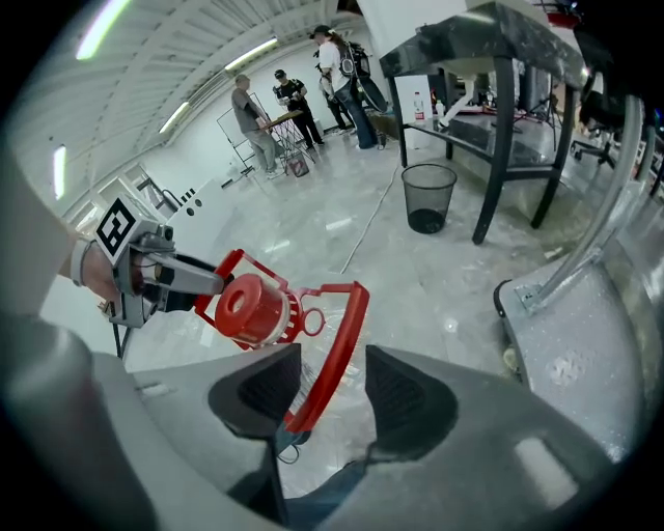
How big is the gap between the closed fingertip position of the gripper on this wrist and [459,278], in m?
0.67

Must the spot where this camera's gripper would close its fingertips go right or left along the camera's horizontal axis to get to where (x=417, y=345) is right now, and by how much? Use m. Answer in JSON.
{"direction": "right", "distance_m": 0.294}

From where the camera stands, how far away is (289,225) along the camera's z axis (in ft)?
3.79

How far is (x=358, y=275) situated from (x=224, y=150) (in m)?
5.29

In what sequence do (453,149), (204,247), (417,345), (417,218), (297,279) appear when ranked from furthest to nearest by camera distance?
(204,247), (453,149), (297,279), (417,218), (417,345)

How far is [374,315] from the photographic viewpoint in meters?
0.58

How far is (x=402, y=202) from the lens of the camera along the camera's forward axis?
2.911 ft

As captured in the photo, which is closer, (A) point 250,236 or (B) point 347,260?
(B) point 347,260

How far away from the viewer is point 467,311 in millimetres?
457

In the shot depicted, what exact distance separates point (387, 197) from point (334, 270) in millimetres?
621

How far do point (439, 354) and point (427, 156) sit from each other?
158.3cm

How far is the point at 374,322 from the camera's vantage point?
566mm

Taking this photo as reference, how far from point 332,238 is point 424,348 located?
710 mm

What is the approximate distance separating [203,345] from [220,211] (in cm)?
173.4

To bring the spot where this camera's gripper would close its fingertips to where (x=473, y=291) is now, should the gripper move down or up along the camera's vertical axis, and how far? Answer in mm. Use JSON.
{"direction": "down", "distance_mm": 44}

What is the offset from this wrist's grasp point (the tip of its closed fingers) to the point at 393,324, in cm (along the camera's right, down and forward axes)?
(22.7, 15.8, 43.1)

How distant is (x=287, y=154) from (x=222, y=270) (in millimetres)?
3714

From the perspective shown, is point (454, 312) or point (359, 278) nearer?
point (454, 312)

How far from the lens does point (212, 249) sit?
1.50m

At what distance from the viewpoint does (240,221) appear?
64.04 inches

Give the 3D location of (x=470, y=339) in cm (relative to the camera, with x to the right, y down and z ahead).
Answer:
(46.7, 24.9, 40.5)

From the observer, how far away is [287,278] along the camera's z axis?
842mm

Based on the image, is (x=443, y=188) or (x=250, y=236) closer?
(x=443, y=188)

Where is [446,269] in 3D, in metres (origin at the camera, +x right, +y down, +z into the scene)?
(0.471, 0.010, 0.572)

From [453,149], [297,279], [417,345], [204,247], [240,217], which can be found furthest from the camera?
[240,217]

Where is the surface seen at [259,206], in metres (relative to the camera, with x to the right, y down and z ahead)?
(-0.848, -0.689, 1.642)

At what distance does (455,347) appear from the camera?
413 mm
